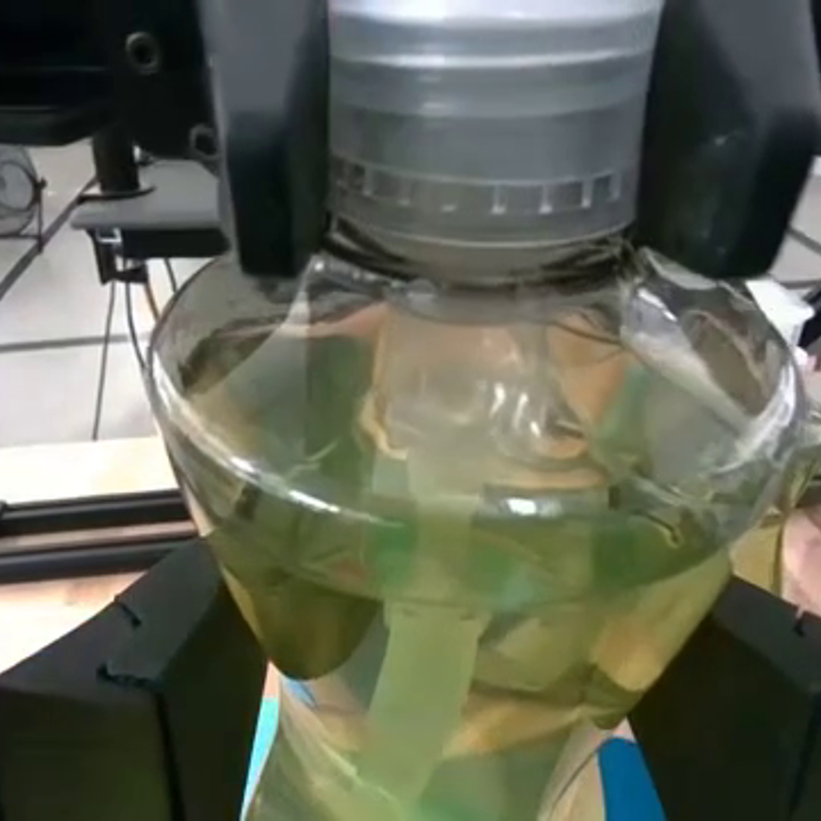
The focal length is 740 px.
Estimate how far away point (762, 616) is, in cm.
7.3
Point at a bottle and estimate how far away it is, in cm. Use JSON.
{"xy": [477, 459], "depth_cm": 5.9}
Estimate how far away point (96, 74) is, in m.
0.118
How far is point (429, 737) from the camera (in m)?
0.073
